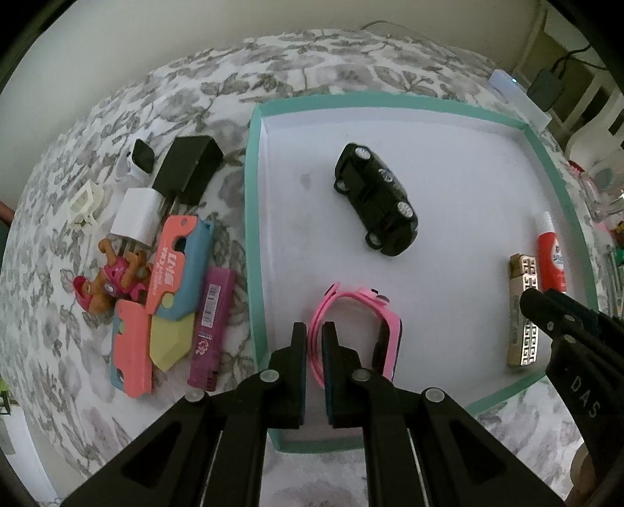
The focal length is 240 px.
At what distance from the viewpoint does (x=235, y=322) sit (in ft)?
0.47

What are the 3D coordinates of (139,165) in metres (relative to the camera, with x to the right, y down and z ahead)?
(-0.161, -0.096, 0.167)

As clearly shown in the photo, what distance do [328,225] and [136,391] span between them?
178 mm

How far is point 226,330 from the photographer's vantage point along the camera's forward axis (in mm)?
143

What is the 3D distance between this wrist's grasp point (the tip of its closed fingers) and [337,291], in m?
0.03

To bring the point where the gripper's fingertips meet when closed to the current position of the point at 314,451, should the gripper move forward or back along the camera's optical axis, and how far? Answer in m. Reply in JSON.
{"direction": "back", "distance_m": 0.035}

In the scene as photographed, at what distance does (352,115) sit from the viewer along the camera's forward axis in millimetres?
170

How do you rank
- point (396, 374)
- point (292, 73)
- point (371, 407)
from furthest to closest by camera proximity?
point (292, 73), point (396, 374), point (371, 407)

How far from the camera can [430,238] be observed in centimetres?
14.6

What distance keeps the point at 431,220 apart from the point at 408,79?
19.6 cm

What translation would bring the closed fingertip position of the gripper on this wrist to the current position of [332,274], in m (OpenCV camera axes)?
(0.013, -0.031, 0.014)

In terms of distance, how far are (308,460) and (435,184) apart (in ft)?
0.69

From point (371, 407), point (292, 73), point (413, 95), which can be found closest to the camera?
point (371, 407)

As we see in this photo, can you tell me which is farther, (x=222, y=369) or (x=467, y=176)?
(x=467, y=176)

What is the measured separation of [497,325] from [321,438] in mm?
140

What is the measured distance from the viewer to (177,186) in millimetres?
148

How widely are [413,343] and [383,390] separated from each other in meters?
0.07

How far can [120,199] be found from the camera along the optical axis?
18.2 centimetres

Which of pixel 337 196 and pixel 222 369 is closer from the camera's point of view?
pixel 222 369

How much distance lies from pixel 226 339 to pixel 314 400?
6.7cm

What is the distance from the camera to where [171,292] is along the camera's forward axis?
0.13 metres

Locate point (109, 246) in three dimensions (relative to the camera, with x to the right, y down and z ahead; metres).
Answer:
(-0.156, -0.017, 0.137)

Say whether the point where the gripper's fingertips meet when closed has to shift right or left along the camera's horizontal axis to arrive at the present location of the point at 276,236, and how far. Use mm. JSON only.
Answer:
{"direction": "left", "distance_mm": 22}

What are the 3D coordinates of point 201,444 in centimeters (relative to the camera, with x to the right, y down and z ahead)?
(-3.2, 5.2, 5.0)

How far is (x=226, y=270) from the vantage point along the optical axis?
145mm

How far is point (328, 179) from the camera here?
0.16 meters

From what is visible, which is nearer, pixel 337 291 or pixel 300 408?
pixel 300 408
